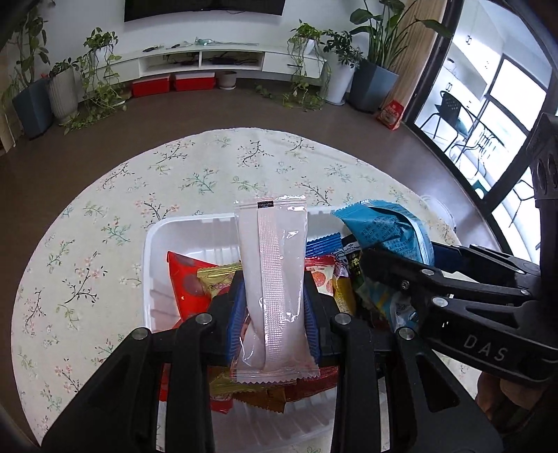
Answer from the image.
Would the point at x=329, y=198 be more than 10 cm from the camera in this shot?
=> Yes
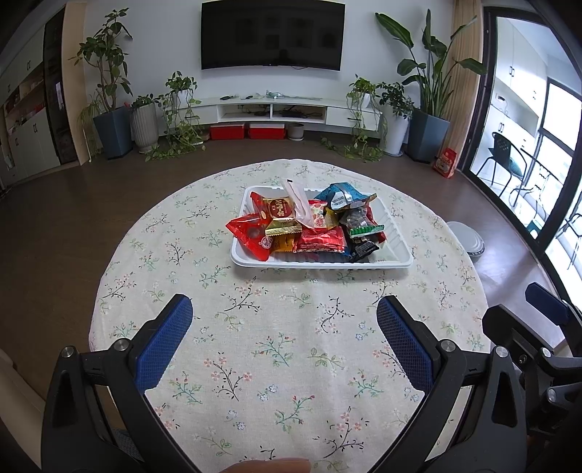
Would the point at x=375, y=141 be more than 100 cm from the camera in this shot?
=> Yes
